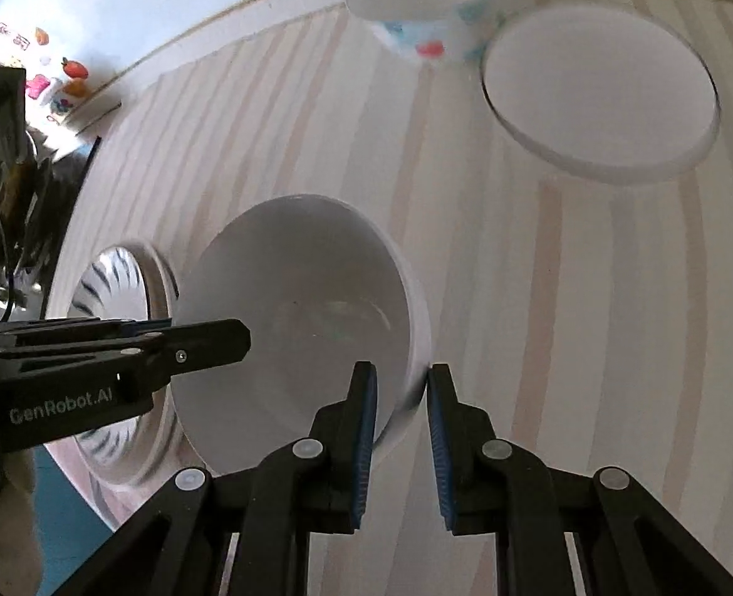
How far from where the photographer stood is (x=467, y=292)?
7.46 inches

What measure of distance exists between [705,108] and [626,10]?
0.123 meters

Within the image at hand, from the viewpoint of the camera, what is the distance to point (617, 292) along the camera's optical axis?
0.156 meters

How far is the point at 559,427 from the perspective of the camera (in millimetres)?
157

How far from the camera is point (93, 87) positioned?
0.464 meters

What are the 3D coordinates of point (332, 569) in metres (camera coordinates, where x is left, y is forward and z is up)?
(0.023, 0.188, -0.161)

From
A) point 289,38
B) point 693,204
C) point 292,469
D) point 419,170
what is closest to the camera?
point 292,469

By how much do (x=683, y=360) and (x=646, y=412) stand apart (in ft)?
0.099

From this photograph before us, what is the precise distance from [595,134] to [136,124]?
53.2 centimetres

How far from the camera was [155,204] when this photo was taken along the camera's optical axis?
338 mm

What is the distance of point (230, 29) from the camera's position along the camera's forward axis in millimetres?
334

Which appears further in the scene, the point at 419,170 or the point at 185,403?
the point at 419,170

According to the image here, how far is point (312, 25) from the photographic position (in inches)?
11.80

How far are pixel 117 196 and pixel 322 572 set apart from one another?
0.445 metres

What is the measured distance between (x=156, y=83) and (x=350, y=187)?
0.426 metres

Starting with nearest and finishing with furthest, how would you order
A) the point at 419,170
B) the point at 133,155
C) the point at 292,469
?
1. the point at 292,469
2. the point at 419,170
3. the point at 133,155

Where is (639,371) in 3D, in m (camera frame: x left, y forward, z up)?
(-0.123, 0.142, -0.036)

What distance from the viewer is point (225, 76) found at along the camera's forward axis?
1.120 feet

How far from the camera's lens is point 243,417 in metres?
0.160

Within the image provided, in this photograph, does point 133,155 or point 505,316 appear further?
point 133,155

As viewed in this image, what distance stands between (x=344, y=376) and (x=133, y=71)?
551 millimetres

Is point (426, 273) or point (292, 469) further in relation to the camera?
point (426, 273)

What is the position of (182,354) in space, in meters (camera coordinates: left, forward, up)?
(0.071, 0.136, -0.022)
